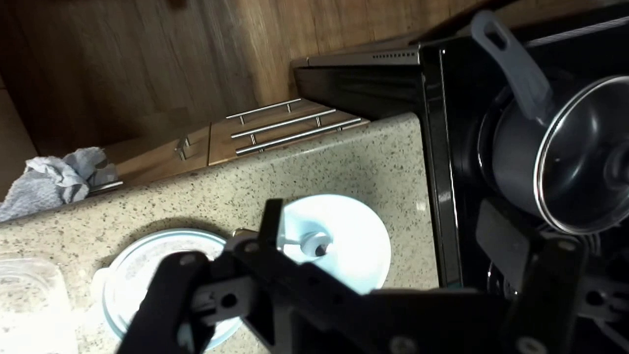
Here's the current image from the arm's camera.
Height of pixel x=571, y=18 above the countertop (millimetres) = 62
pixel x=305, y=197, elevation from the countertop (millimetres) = 17
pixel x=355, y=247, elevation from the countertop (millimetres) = 24
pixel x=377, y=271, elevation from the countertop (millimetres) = 53
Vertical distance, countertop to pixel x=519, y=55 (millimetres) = 154
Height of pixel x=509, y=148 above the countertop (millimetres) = 97
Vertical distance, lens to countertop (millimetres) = 462
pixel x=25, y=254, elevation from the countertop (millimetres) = 0
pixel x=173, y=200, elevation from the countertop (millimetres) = 0
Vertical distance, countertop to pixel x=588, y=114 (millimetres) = 117
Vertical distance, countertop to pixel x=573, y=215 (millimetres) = 135
